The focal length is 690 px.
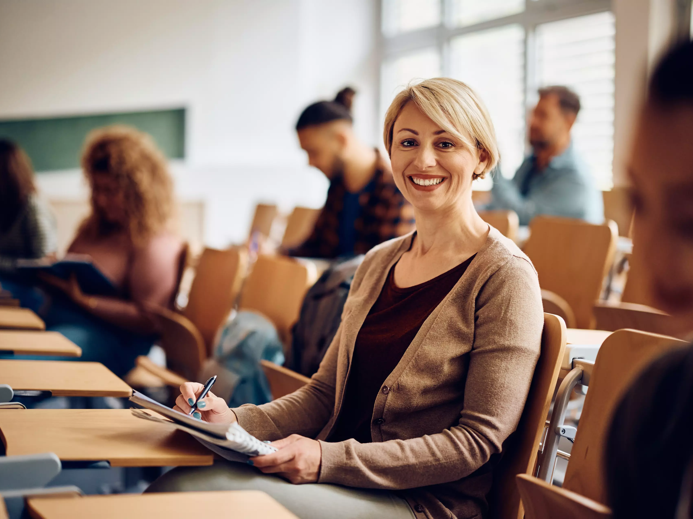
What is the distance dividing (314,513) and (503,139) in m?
6.25

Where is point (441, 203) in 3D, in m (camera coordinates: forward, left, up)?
(1.47, -0.20, 0.12)

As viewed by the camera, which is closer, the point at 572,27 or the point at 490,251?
the point at 490,251

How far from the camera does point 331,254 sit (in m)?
3.44

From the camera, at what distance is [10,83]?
263 inches

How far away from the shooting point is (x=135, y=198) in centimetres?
319

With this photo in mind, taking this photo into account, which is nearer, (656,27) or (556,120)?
(556,120)

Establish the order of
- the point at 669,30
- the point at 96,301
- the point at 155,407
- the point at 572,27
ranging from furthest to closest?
the point at 572,27, the point at 669,30, the point at 96,301, the point at 155,407

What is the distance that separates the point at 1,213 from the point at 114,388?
3.15 metres

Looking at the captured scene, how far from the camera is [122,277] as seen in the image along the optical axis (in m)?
3.20

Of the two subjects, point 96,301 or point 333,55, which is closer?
point 96,301

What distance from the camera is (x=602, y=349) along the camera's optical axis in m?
1.27

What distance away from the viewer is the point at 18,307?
3072 millimetres

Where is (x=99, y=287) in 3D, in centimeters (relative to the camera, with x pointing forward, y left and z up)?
(311, 109, -13)

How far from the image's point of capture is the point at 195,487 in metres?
1.17

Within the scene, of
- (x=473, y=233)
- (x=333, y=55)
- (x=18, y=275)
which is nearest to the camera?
(x=473, y=233)

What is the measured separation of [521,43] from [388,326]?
581cm

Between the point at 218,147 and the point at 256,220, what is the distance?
1756 millimetres

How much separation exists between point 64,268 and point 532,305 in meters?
2.28

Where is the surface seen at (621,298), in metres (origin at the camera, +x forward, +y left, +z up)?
(2.86, -1.14, -0.16)

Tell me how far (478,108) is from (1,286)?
11.0 feet

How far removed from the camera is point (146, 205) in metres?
3.19

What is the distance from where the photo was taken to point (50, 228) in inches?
166
